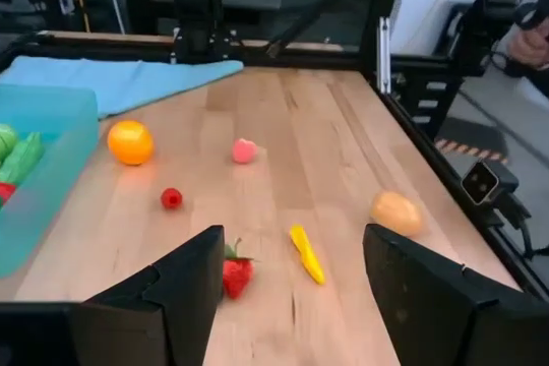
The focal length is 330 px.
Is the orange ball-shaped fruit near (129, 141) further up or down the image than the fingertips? Up
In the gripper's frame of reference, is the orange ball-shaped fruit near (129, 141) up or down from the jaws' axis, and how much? 3.1 centimetres down
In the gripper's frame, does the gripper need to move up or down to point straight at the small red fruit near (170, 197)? Down
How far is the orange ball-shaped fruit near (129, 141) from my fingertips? 34.8 centimetres
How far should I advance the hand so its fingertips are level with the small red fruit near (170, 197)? 24.2 centimetres
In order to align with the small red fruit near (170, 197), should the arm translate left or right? Left
